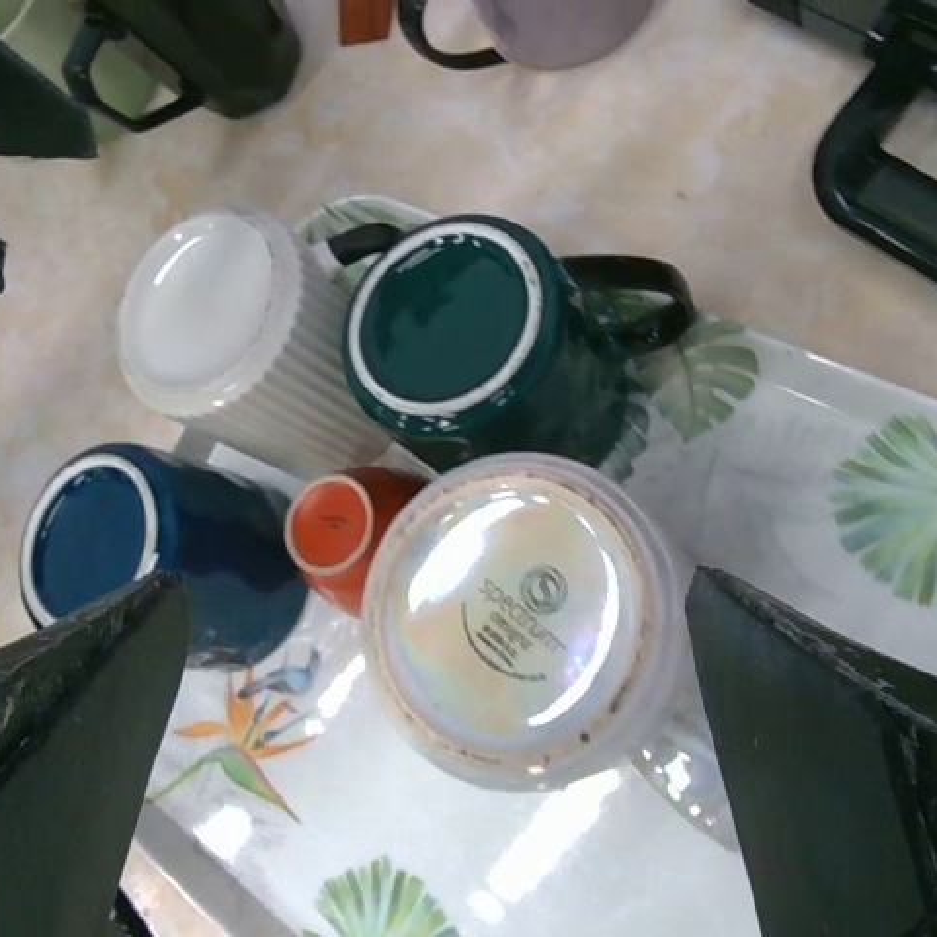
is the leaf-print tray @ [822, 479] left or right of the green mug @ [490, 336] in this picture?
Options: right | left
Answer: right
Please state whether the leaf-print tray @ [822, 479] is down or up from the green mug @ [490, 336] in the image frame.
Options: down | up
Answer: down
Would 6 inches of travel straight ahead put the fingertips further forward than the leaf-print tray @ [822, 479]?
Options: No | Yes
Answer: Yes
